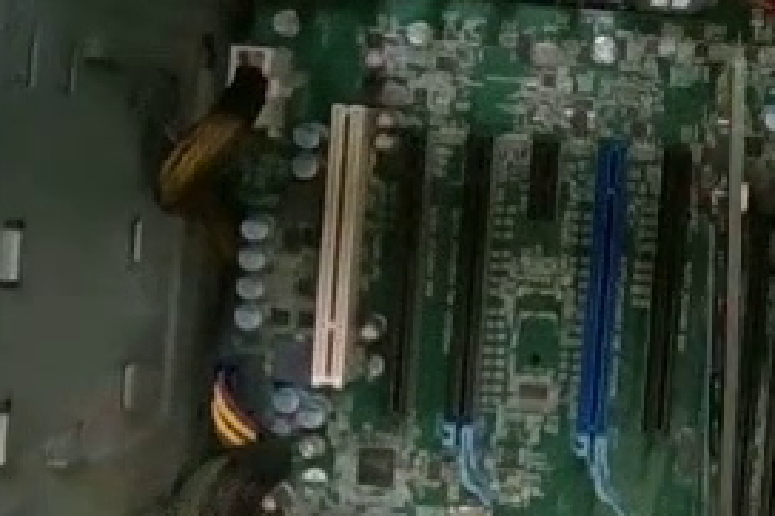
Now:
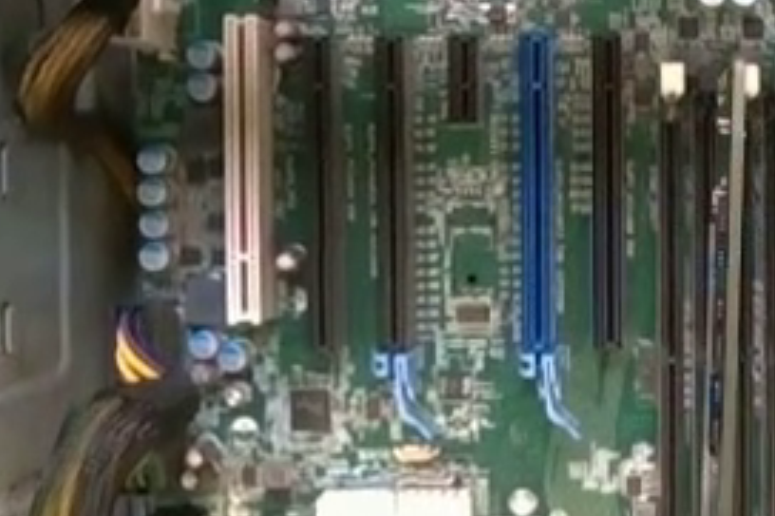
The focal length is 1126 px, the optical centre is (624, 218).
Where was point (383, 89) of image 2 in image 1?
[470, 182]
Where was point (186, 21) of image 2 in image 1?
[295, 102]
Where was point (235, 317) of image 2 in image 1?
[318, 380]
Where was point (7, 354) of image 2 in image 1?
[125, 409]
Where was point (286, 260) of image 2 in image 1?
[369, 331]
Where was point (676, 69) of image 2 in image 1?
[743, 189]
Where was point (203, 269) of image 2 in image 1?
[290, 330]
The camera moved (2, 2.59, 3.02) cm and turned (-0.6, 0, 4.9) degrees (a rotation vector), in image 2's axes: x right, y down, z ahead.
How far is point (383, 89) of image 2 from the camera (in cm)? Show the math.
In image 1: (470, 182)
Lens distortion: small
Without the rotation = (470, 182) rotated by (0.6, 0, -4.9) degrees = (467, 183)
Disparity in y = 183 - 89 = 94 px
Pixels from centre = 183 - 218 = -35 px
Depth = (focal length * move down - pixels from centre * move ahead) / disparity = (1126 * 2.59 - (-35) * 3.02) / 94 = (2916.34 - (-105.7)) / 94 = 3022.04 / 94 = 32.1 cm
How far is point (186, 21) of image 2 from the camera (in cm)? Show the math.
In image 1: (295, 102)
Lens distortion: small
Without the rotation = (295, 102) rotated by (0.6, 0, -4.9) degrees = (285, 119)
Disparity in x = 285 - 186 = 99 px
Pixels from centre = 285 - 624 = -339 px
Depth = (focal length * move right - pixels from centre * move ahead) / disparity = (1126 * 2 - (-339) * 3.02) / 99 = (2252 - (-1023.78)) / 99 = 3275.78 / 99 = 33.1 cm
